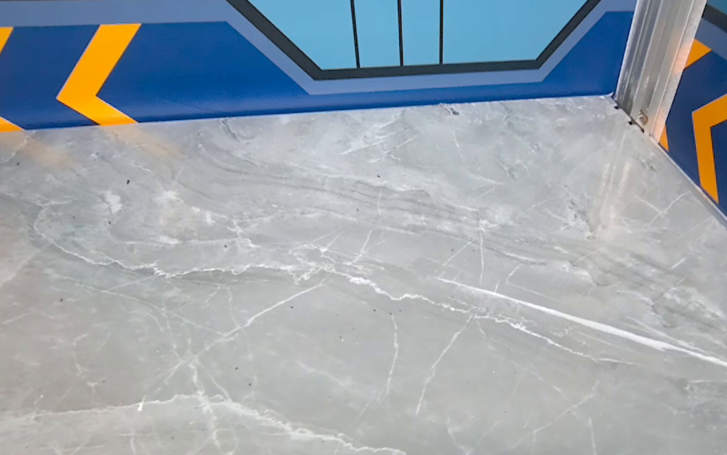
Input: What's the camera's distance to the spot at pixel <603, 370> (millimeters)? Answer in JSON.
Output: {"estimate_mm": 208}
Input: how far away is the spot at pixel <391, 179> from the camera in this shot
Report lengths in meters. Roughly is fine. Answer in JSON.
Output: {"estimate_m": 0.35}
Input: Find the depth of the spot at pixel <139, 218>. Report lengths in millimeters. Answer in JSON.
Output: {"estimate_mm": 334}
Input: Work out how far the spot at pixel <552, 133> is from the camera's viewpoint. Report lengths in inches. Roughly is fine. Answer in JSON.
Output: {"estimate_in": 15}
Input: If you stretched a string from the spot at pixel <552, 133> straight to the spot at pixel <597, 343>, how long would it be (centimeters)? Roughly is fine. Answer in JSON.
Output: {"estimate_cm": 20}
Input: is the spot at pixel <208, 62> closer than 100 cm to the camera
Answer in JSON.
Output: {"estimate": true}
